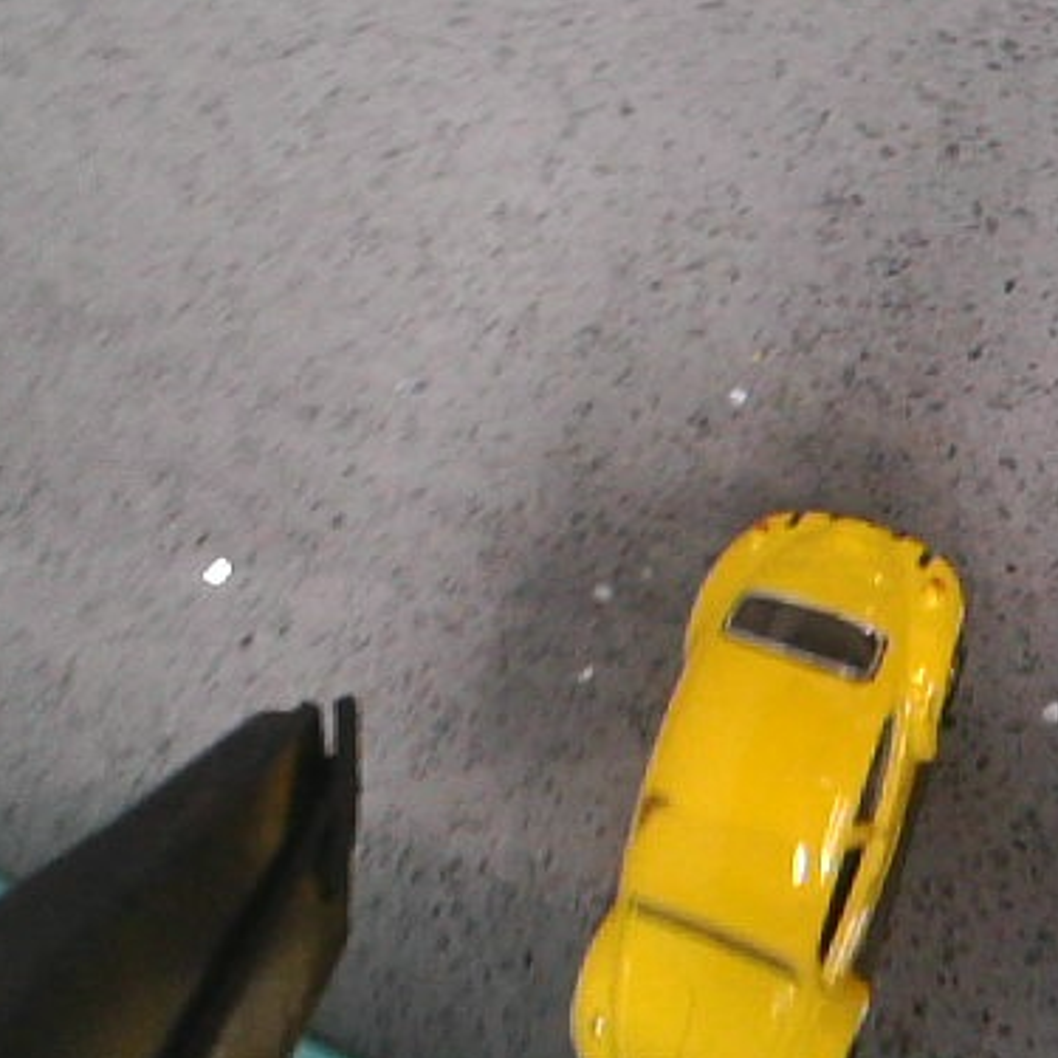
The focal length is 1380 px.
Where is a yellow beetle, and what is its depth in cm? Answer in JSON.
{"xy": [723, 1000], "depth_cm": 21.9}
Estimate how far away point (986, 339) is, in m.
0.259
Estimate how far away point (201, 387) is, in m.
0.307
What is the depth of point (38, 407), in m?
0.319
